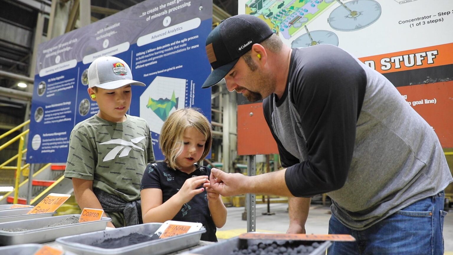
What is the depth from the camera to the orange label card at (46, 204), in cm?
113.8
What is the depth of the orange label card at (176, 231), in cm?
76.3
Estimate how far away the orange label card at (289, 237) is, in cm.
64.0
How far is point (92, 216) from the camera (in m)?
0.943
